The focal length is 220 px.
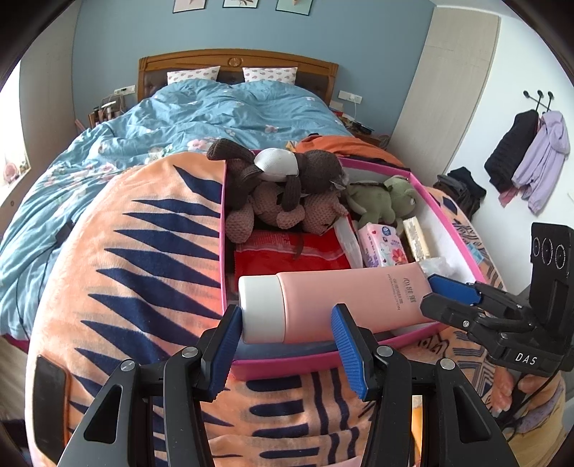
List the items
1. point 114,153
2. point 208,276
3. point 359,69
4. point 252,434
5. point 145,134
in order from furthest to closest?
point 359,69 > point 145,134 > point 114,153 > point 208,276 > point 252,434

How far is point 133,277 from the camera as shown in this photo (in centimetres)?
22.8

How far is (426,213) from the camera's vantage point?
0.29 meters

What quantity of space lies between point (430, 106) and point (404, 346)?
2.25m

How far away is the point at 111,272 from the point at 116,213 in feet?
0.42

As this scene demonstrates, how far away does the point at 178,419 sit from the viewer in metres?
0.04

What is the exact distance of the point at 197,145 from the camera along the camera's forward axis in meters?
0.63

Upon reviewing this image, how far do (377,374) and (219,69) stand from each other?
2072 mm

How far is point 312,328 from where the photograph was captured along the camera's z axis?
12.0 centimetres

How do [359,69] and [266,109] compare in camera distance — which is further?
[359,69]

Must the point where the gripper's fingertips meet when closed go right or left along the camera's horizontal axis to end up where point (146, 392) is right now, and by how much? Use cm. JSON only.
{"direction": "left", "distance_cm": 5.2}

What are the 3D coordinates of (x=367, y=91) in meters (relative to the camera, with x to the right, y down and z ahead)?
(0.781, -1.607, 1.657)

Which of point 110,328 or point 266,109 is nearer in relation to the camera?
point 110,328

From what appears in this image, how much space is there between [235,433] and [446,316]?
0.678 ft

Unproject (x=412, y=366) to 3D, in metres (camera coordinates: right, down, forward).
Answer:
(0.047, 0.043, 0.067)

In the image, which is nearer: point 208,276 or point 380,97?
point 208,276

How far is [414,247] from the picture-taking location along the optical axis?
0.27 meters

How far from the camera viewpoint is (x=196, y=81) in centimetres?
118.3

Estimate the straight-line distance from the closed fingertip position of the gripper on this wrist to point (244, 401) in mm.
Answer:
124

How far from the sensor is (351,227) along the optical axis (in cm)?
27.0

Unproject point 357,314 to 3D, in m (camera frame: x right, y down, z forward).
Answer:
(0.044, 0.039, 0.135)

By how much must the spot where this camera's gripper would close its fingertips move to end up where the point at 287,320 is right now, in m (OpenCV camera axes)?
(0.000, 0.001, -0.015)

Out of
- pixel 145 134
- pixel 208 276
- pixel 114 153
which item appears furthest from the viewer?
pixel 145 134

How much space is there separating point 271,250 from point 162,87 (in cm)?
202.4

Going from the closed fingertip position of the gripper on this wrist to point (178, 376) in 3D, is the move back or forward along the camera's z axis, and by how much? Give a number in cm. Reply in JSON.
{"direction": "back", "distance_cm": 7.1}

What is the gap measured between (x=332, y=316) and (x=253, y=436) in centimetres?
15.4

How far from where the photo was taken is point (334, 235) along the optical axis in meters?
0.30
